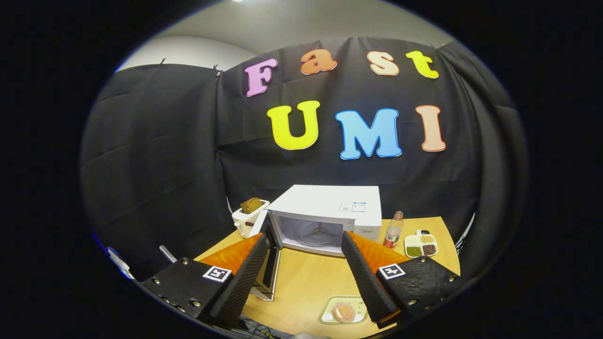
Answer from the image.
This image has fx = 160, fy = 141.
Q1. What is the true 3D distance from the spot at 291,189 to the boxy white microwave oven @ 330,214? Report lengths in mm. Digits only.
A1. 302

Q2. If I'm looking through this camera, how far away is the spot at 211,269? Report lengths in mm. Digits only.
A2. 63

Q3. What's the z-distance of the spot at 181,209 from the camera? Report lengths in mm. Digits only.
A3. 913

Q4. Which is farther out, the spot at 367,201 or the spot at 291,189?
A4. spot at 291,189

